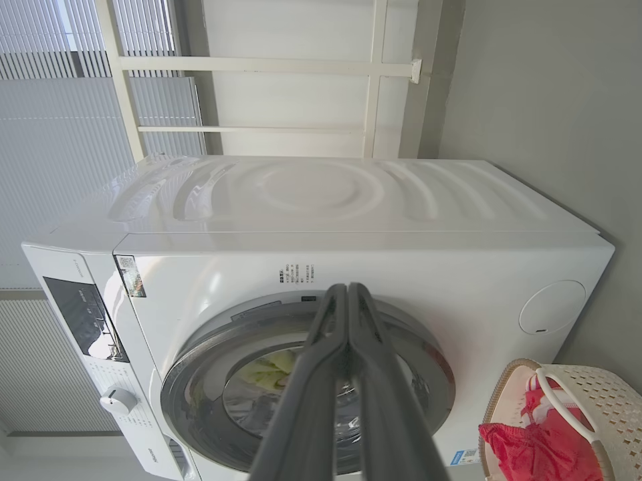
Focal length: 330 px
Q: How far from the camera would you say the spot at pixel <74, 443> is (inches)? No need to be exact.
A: 69 inches
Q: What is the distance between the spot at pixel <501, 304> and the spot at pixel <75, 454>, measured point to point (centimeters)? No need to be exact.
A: 226 centimeters
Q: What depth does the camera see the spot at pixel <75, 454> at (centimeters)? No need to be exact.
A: 172 centimeters
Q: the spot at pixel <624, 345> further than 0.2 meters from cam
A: yes
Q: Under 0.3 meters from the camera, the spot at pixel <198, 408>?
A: no
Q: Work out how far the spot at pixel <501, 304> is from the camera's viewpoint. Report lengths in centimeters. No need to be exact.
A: 44 centimeters
